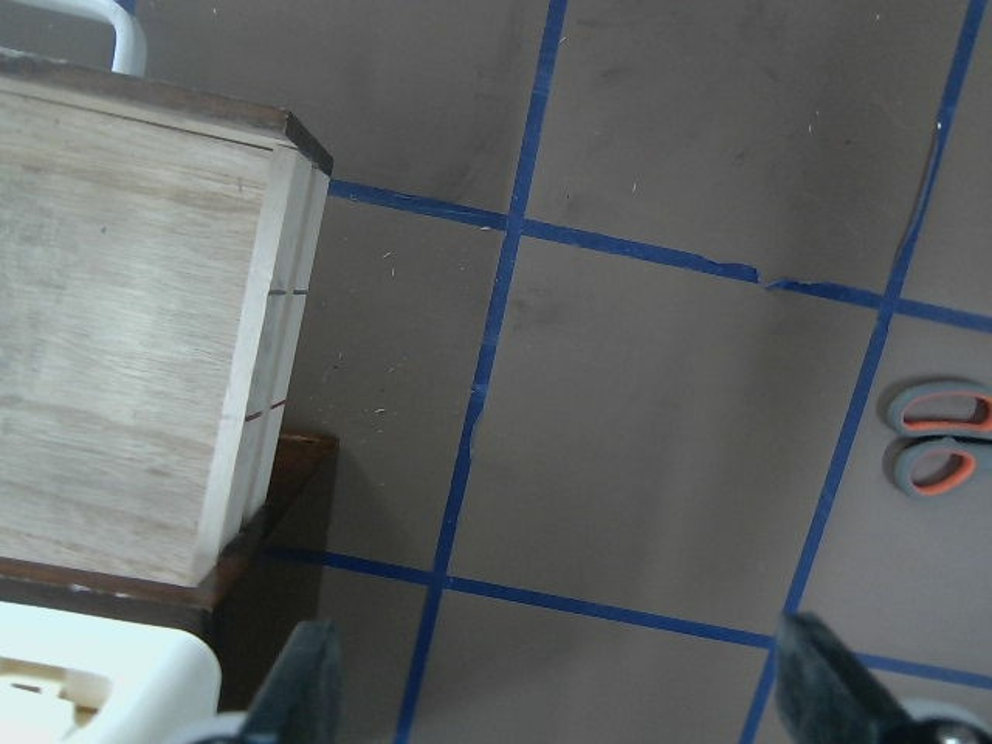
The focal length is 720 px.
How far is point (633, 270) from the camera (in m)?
0.445
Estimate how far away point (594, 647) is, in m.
0.495
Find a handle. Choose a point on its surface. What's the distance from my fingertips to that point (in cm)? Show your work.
Where the fingertips would meet: at (552, 633), depth: about 16.0 cm
Handle: at (949, 394), depth: about 46.2 cm
Forward = object depth - fingertip depth = 46.2 - 16.0 = 30.2 cm
Right of the fingertips: about 27.8 cm
Down from the fingertips: about -4.5 cm
Straight-line distance = sqrt(forward^2 + right^2 + down^2) = sqrt(30.2^2 + 27.8^2 + (-4.5)^2) = 41.3 cm
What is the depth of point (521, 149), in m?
0.430
